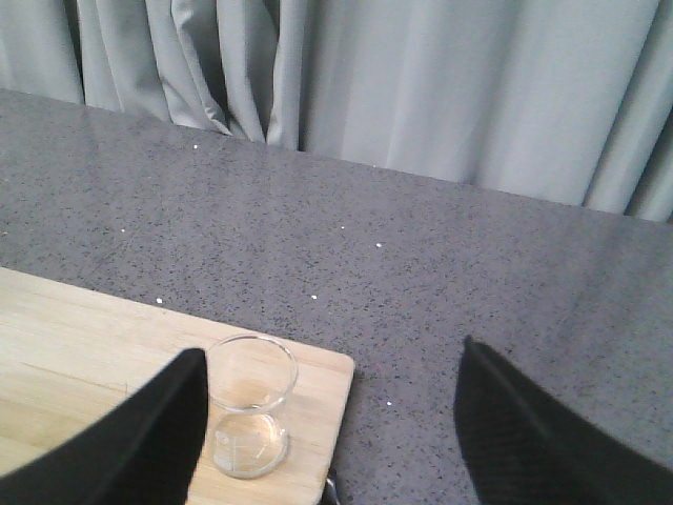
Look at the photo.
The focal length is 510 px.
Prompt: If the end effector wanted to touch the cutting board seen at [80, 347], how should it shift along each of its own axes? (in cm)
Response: left by 16.3 centimeters; down by 10.9 centimeters; forward by 18.9 centimeters

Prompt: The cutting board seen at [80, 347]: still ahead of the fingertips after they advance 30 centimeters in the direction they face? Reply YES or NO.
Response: NO

